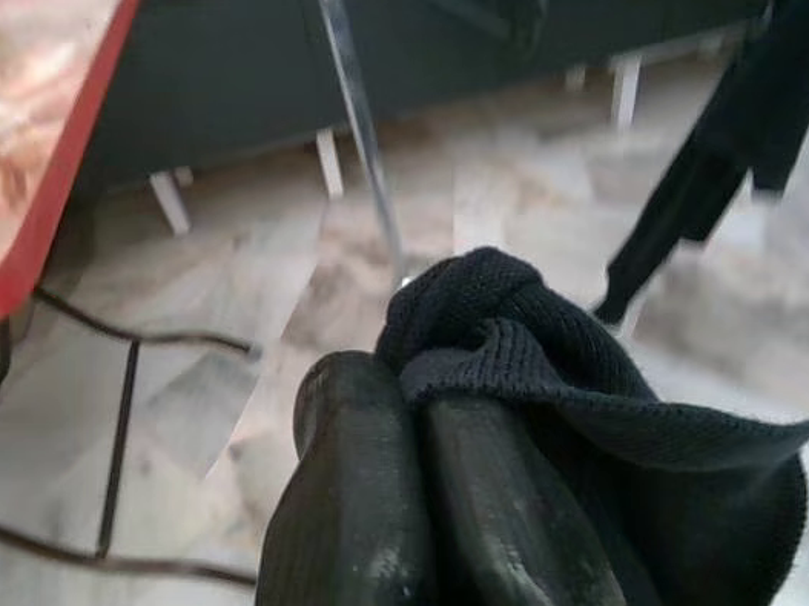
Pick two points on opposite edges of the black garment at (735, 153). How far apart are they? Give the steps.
Physical span ≈ 11.1 cm
Endpoints: (695, 129), (785, 184)
Apparent span = √((785 - 695)² + (184 - 129)²) = 105 px
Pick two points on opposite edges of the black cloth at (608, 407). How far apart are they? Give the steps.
Physical span ≈ 7.7 cm
Endpoints: (476, 252), (771, 597)
Apparent span = √((771 - 476)² + (597 - 252)²) = 454 px
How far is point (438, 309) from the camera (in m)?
0.098
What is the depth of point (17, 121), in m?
0.306
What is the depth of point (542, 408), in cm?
8.3
